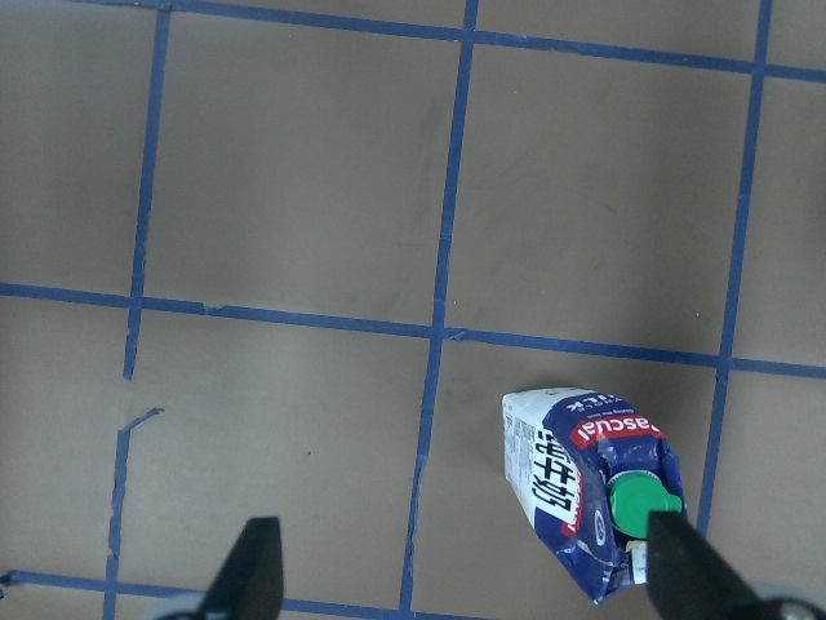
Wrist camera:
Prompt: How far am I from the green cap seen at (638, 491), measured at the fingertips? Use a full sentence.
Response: The gap from the gripper tips to the green cap seen at (638, 491) is around 183 millimeters.

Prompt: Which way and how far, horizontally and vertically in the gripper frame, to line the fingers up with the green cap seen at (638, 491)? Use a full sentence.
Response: The gripper should go 102 millimeters to the right and 51 millimeters down.

